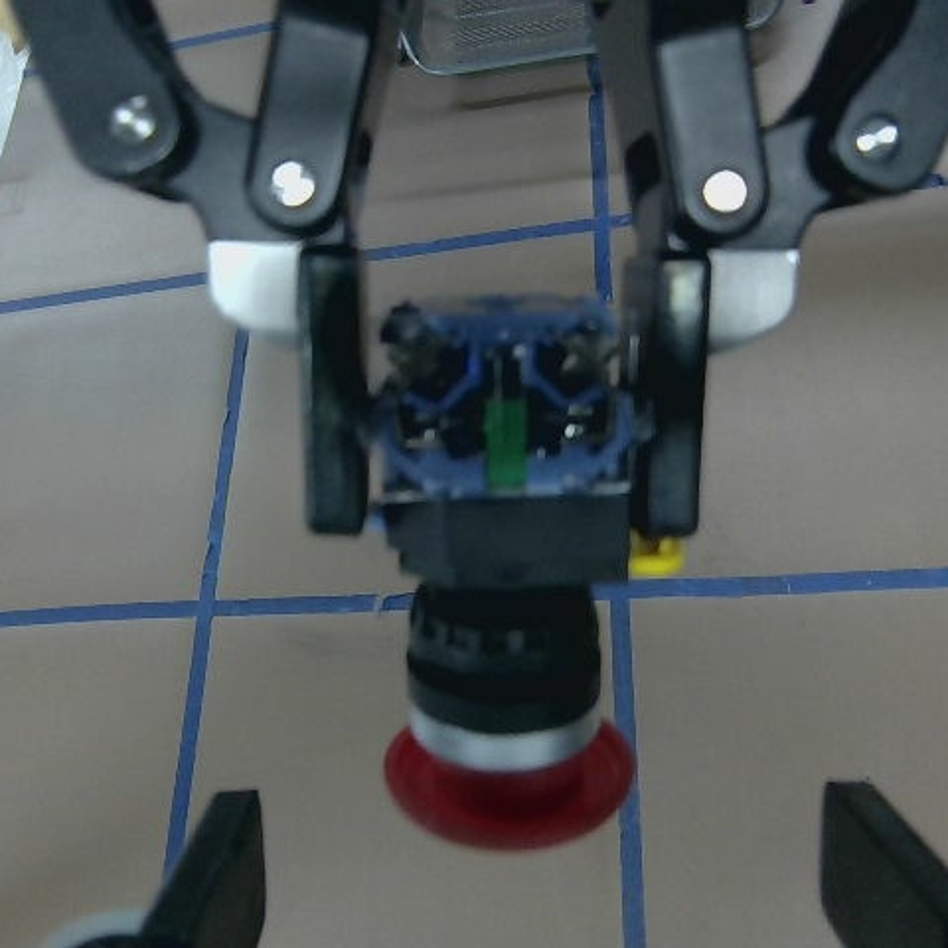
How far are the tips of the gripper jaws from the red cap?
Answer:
77 mm
